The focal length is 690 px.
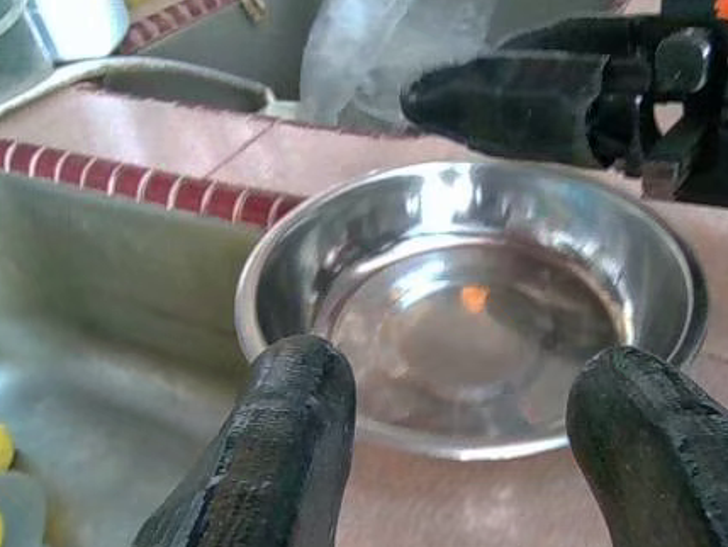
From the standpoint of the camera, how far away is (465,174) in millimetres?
255

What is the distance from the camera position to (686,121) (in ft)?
0.568

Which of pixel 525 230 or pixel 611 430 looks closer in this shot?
pixel 611 430

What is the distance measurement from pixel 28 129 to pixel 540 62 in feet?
1.087

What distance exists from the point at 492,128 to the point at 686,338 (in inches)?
3.18

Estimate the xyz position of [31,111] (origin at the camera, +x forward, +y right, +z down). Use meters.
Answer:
(0.429, -0.198, -0.096)

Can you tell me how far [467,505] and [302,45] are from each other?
589 millimetres

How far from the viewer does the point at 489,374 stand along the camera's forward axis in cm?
21.8

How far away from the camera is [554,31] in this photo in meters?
0.203

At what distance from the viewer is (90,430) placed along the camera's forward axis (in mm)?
431

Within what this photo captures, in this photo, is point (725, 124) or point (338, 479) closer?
point (338, 479)

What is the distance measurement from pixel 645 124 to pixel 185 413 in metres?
0.329

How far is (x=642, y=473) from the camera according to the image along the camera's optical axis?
0.075 meters

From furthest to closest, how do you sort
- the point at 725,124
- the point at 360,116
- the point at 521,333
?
the point at 360,116, the point at 521,333, the point at 725,124

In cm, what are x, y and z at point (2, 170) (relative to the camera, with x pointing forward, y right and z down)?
(39.2, -19.7, -5.5)

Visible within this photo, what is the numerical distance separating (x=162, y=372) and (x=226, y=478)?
383 millimetres

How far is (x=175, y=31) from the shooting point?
552 mm

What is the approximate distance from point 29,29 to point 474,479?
387mm

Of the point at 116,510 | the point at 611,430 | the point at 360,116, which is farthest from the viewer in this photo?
the point at 360,116

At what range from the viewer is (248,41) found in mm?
627

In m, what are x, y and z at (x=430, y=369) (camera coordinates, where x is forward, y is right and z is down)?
(0.227, 0.022, 0.033)

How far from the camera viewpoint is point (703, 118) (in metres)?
0.173

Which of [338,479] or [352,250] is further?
[352,250]
